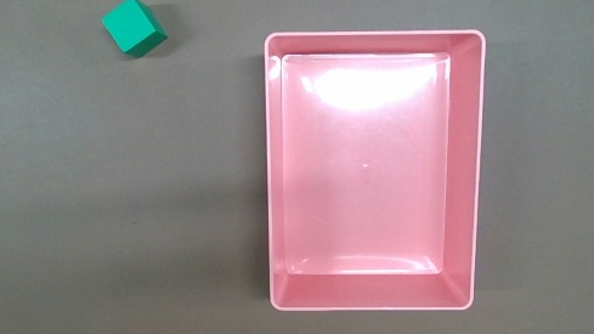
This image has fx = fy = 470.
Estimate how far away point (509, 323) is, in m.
0.67
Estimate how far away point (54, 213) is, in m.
0.67
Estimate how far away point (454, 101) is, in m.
0.59
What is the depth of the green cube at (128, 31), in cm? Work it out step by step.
Real size ≈ 5.5 cm
Opposite edges: (116, 41), (152, 15)
Size in the image = √((152 − 116)² + (41 − 15)²) = 44 px
Depth = focal length × real size ÷ size in the image = 470 × 5.5 ÷ 44 = 58.8 cm
